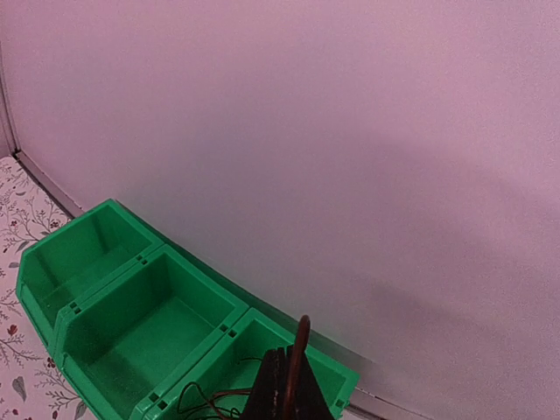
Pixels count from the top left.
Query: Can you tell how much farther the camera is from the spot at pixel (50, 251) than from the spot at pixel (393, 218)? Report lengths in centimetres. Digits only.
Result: 10.7
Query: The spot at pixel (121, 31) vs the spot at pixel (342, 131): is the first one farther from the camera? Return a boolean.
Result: True
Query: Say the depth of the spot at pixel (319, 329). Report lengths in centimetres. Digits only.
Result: 27.3
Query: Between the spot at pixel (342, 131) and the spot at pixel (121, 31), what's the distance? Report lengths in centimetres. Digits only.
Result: 22.1
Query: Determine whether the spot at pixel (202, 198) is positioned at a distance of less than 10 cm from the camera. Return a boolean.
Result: False
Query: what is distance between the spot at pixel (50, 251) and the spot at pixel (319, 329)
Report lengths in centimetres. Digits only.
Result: 32.6
